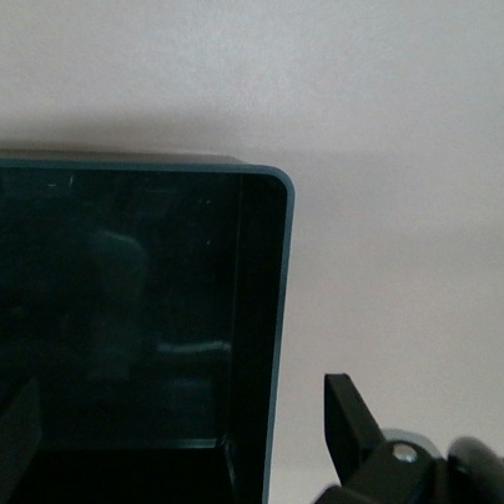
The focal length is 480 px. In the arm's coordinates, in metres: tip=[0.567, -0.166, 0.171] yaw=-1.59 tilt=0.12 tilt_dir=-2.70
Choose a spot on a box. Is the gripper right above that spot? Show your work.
Box: pixel (115, 278)
Where the gripper would land: (181, 237)
Error right in the image: about -0.045 m
Error up in the image: about -0.028 m
Image right, in the arm's axes = (cos(yaw), sin(yaw)) = (cos(-1.59), sin(-1.59)) = (-0.019, -1.000)
Image up, in the arm's axes = (-sin(yaw), cos(yaw)) = (1.000, -0.019)
Move = error right * image right + error up * image up = -0.045 * (-0.019, -1.000) + (-0.028) * (1.000, -0.019) = (-0.027, 0.046) m
Goal = tip + move = (0.567, -0.166) + (-0.027, 0.046) = (0.540, -0.120) m
Length of the move = sqrt((-0.027)^2 + 0.046^2) = 0.053 m
Lined up (within 0.02 m)? 0.053 >= 0.02, so no
